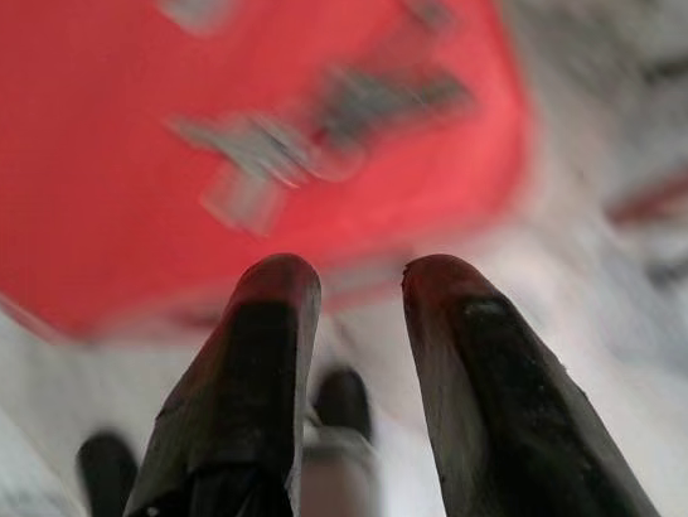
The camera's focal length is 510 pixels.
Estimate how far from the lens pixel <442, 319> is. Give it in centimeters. Roughly 7.4 cm.
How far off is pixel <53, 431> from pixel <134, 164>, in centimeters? Roughly 58.9 cm.
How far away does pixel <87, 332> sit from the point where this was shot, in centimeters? Roughly 22.1 cm.
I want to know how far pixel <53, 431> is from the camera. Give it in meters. Roughly 0.661 m.
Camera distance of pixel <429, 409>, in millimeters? Roughly 84 mm.
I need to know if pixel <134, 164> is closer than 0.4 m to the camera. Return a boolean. True
